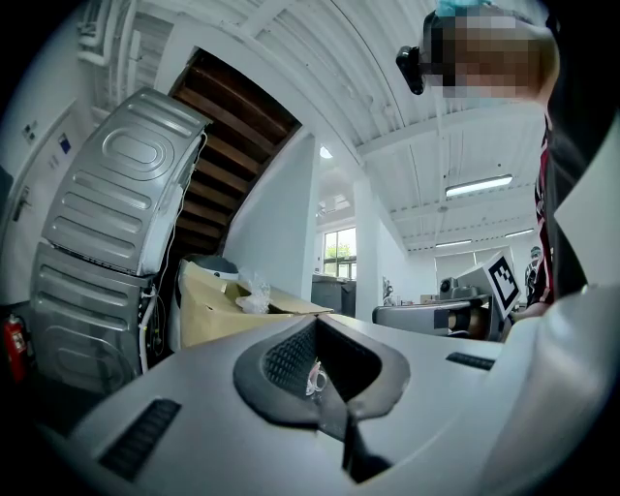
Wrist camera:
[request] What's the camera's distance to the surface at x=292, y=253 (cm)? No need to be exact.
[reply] 107 centimeters.
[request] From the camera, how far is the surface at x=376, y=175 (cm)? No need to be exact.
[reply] 212 centimeters.
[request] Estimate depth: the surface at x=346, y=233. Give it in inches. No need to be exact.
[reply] 132 inches.
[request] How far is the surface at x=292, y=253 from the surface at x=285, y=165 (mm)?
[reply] 1158 millimeters.
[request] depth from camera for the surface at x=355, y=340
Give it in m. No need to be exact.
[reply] 0.07 meters.
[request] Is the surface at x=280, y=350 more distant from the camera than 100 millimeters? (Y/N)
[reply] N.
